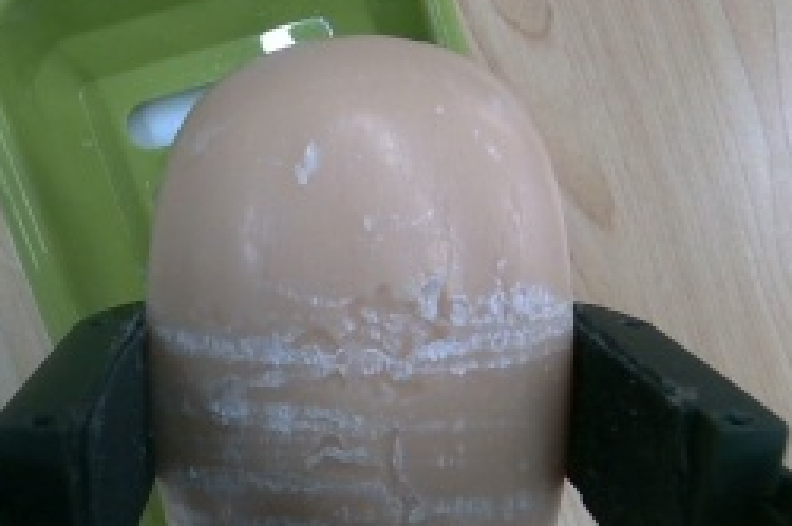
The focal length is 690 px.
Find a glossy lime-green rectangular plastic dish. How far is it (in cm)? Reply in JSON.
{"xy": [99, 33], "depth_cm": 14.4}
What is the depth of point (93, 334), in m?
0.083
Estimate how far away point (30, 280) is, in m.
0.127
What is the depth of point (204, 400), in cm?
7.6
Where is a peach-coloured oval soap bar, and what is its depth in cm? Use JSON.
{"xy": [359, 296], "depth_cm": 7.1}
